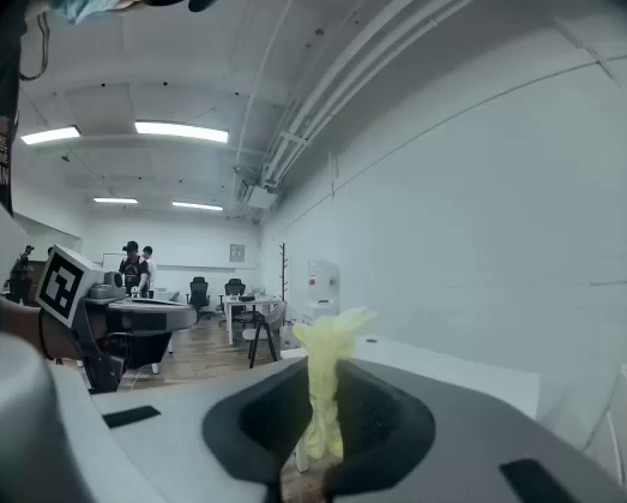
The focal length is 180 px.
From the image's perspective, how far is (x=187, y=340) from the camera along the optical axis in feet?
9.078

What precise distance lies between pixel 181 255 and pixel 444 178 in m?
6.019

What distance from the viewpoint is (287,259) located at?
11.026ft

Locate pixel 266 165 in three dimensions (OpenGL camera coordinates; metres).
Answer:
(-0.827, 1.510, -3.023)

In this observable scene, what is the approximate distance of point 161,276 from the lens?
440.9cm

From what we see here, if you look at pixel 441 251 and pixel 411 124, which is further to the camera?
pixel 411 124

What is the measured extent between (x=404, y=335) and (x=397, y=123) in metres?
1.736

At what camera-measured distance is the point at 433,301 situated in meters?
0.955

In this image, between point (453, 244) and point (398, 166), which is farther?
point (398, 166)

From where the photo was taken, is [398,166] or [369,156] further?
[369,156]

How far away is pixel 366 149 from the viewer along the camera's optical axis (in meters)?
1.669

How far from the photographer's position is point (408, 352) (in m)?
0.714

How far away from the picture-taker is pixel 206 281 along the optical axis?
496.1cm

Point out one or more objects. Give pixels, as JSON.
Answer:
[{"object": "yellow cloth", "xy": [324, 366]}]

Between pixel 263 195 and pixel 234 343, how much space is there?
290.6cm

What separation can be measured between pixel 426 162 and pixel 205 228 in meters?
5.680

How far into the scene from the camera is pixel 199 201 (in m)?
4.494

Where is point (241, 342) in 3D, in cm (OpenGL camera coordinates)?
(-128.9, -157.6, -287.8)
